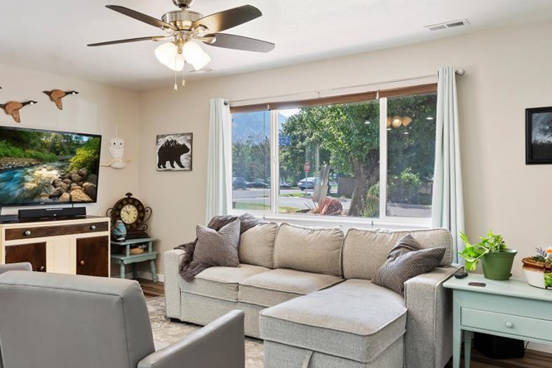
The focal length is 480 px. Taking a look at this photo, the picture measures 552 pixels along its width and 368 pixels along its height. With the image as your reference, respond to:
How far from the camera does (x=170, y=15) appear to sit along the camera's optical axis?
2938 millimetres

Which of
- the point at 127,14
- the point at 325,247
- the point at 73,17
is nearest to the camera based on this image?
the point at 127,14

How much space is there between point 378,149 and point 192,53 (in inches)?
87.1

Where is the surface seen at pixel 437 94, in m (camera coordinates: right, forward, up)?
(1.34, 4.10, 0.75)

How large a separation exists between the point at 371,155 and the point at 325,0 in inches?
70.1

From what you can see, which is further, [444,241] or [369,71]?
[369,71]

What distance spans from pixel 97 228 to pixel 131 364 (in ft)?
12.8

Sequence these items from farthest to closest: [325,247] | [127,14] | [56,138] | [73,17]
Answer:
[56,138] > [325,247] > [73,17] > [127,14]

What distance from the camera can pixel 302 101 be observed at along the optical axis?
4.90 m

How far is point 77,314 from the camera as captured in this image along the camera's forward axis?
5.17 ft

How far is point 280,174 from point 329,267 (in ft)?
4.70

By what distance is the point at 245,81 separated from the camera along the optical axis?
5331 mm

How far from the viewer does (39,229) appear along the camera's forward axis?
182 inches

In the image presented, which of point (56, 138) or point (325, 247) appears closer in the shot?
point (325, 247)

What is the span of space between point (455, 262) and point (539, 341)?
1.07 m

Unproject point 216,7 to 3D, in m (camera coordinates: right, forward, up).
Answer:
(-0.41, 3.29, 1.21)

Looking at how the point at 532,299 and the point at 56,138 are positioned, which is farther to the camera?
the point at 56,138

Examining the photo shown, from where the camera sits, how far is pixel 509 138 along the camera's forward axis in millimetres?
3886

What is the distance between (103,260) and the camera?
520cm

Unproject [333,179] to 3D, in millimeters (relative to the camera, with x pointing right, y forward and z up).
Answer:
(564, 4847, 51)

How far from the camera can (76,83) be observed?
5532mm

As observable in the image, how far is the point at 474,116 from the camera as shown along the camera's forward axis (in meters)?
4.03

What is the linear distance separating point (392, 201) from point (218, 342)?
2.85m
